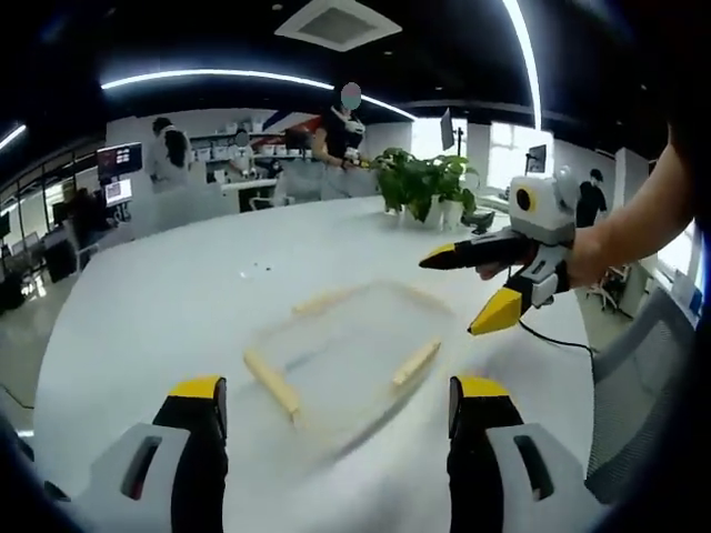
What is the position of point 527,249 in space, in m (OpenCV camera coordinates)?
(0.214, -0.024, 0.221)

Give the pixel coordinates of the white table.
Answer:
(144, 322)

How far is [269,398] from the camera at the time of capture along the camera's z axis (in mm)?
188

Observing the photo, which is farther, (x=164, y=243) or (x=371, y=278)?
(x=164, y=243)

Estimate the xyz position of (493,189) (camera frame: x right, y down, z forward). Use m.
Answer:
(3.417, -1.883, 4.537)

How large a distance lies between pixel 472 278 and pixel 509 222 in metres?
0.999

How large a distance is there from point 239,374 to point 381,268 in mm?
334

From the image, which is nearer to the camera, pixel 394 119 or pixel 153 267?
pixel 153 267

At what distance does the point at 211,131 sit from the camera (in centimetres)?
390.4

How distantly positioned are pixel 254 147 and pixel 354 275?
18.307 feet

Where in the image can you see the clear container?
(338,354)

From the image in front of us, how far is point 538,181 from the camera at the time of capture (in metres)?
0.168

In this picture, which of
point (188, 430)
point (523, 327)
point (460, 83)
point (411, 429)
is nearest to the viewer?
point (188, 430)

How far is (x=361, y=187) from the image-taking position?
4.726 ft

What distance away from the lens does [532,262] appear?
170 mm

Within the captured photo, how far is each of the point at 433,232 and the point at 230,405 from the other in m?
0.731

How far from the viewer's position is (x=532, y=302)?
5.95 inches

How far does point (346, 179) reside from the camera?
4.686ft

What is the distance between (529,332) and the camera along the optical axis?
27.5 centimetres
